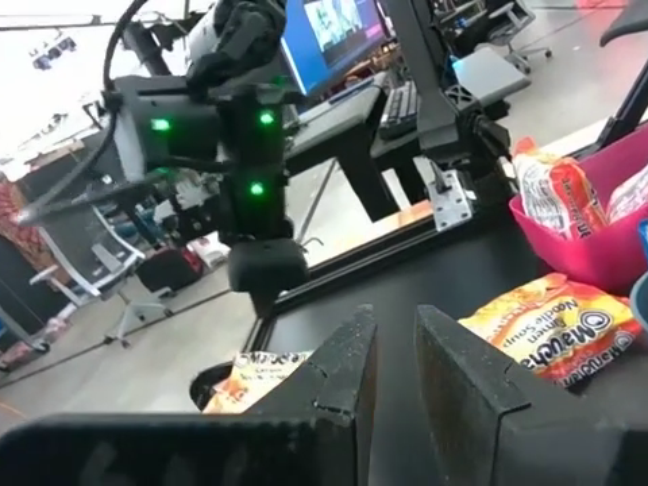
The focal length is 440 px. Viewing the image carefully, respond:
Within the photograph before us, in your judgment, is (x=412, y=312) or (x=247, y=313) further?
(x=247, y=313)

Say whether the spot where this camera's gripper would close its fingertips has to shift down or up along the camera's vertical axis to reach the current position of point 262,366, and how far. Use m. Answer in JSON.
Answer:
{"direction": "down", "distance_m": 0.115}

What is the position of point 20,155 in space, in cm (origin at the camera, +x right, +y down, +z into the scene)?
(-322.1, -92.7, 487.6)

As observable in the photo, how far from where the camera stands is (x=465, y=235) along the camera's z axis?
0.569 metres

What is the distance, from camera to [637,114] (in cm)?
47.3

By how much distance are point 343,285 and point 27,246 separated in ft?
18.080

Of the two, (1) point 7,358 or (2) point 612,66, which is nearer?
(2) point 612,66

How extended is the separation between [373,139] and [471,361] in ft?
3.161

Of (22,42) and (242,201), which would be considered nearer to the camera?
(242,201)

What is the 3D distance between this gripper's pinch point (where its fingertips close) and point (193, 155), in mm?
267

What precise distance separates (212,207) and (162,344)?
3.178 m

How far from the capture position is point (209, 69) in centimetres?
32.5

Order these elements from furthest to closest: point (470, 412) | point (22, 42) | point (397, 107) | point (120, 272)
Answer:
point (22, 42) > point (120, 272) > point (397, 107) > point (470, 412)

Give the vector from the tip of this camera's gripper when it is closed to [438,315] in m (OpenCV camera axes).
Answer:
(0.007, -0.004, -0.012)

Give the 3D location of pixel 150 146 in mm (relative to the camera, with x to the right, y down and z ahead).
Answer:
(-120, -67, 312)

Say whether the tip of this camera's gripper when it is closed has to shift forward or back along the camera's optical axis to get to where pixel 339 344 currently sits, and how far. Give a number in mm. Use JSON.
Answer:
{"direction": "back", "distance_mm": 28}

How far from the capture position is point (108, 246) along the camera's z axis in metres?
3.803

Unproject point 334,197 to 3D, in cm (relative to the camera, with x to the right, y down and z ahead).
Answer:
(9.7, -40.6, 395.8)

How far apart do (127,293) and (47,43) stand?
2746mm

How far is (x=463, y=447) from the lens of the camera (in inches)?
2.76

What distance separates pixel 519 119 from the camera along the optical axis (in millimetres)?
3080

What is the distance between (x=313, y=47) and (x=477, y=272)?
0.609 metres

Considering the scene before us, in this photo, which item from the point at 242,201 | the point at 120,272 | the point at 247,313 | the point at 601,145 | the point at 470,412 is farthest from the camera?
the point at 120,272

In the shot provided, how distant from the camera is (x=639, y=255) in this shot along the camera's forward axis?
0.343 meters

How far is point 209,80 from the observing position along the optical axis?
0.332m

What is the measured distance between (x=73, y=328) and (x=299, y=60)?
512.8 centimetres

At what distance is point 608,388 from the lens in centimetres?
29.1
